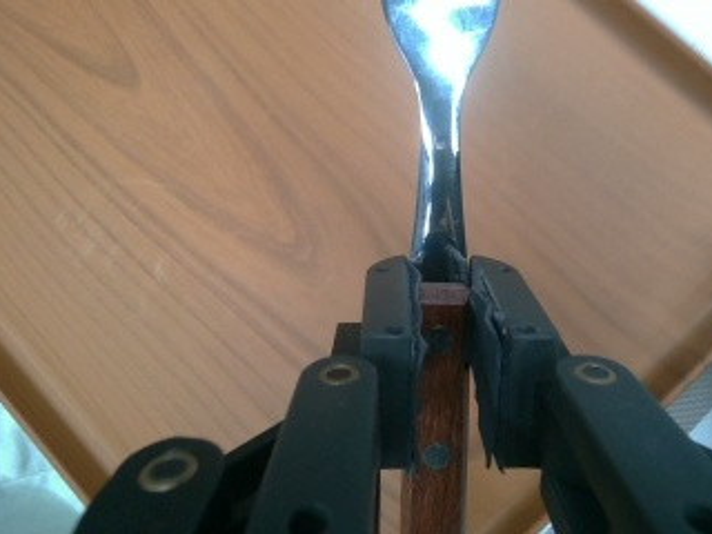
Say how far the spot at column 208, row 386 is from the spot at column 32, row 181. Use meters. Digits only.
0.114
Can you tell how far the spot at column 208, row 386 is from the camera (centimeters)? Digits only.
19.1
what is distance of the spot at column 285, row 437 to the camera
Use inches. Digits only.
2.3
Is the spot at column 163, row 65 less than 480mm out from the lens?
yes
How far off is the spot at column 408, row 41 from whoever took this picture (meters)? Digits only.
0.096
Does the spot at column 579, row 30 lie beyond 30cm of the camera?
no
